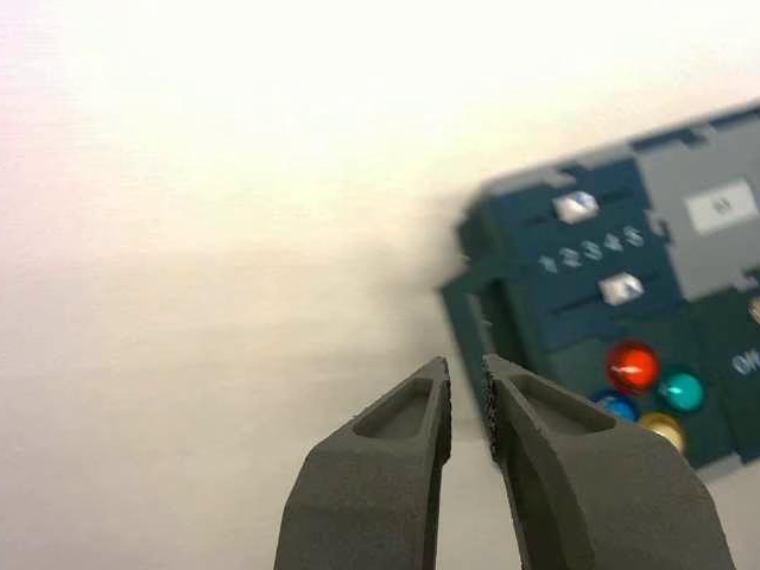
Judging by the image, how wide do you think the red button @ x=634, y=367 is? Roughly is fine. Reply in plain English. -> Roughly 3 centimeters.
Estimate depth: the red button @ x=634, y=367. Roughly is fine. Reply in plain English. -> I'd say 31 centimeters.
